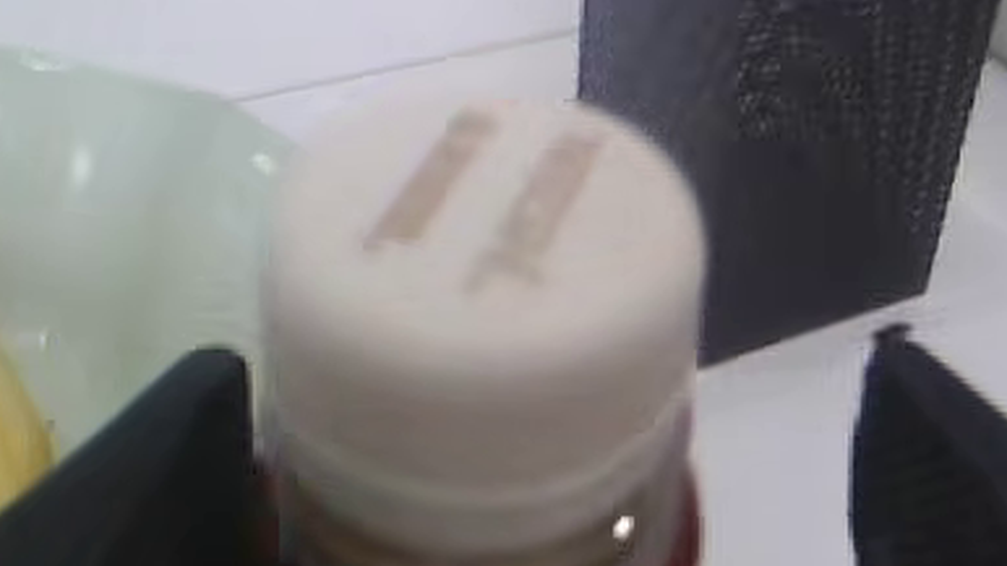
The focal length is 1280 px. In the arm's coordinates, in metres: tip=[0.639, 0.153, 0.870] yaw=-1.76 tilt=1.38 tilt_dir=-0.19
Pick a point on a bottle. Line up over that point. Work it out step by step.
Bottle: at (486, 272)
Spot straight below the gripper: (554, 435)
Gap right in the picture: about -0.006 m
Gap up in the picture: about -0.020 m (measured parallel to the ground, though from here the point appears above the landing spot)
Picture right, in the arm's axes = (cos(yaw), sin(yaw)) = (cos(-1.76), sin(-1.76)) = (-0.188, -0.982)
Picture up, in the arm's axes = (-sin(yaw), cos(yaw)) = (0.982, -0.188)
Move = gap right * picture right + gap up * picture up = -0.006 * (-0.188, -0.982) + (-0.020) * (0.982, -0.188) = (-0.019, 0.010) m
New position = tip + move = (0.639, 0.153) + (-0.019, 0.010) = (0.620, 0.163) m
Distance to move = sqrt((-0.019)^2 + 0.010^2) = 0.021 m
Already lined up (within 0.02 m)? 0.021 >= 0.02, so no
